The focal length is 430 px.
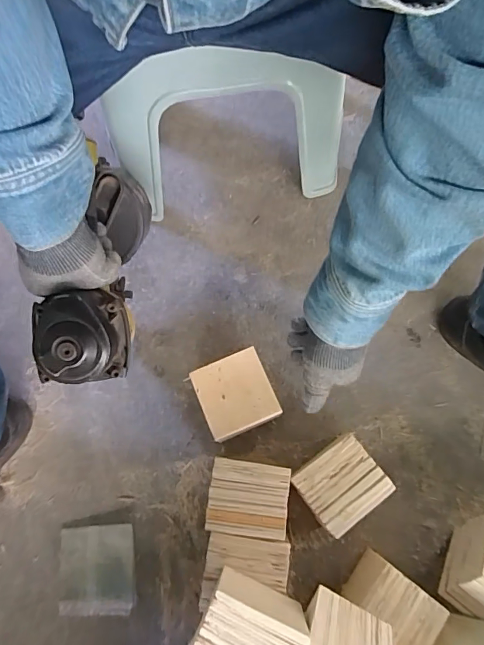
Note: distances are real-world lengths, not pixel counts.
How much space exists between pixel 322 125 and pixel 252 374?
348mm

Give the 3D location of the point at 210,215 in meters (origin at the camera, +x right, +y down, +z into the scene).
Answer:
(-0.053, -0.177, 0.715)

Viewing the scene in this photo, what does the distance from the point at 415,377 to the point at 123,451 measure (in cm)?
43.1

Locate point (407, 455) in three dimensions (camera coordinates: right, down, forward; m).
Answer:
(0.234, 0.188, 0.611)

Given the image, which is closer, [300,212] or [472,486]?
[472,486]

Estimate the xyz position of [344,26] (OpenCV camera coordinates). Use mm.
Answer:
(76, -220, 322)

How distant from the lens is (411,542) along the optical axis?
0.584 metres

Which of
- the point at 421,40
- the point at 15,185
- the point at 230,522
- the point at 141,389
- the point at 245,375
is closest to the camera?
the point at 421,40

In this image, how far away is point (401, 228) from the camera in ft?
1.056

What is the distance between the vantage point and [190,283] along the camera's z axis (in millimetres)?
678

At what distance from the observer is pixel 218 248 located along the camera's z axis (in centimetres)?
69.5

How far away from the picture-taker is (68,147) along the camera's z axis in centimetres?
35.6

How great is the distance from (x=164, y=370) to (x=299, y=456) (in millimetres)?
229

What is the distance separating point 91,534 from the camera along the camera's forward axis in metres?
0.571

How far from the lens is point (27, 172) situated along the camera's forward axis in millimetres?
341

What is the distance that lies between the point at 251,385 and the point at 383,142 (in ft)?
1.105

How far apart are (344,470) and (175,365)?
276 millimetres

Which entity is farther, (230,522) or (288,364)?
(288,364)

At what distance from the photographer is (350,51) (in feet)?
1.105

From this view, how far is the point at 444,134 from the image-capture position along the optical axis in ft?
0.858

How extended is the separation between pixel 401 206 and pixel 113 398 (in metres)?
0.478

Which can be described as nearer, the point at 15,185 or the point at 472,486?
the point at 15,185

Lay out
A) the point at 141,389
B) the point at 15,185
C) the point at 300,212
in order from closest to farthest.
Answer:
the point at 15,185 < the point at 141,389 < the point at 300,212
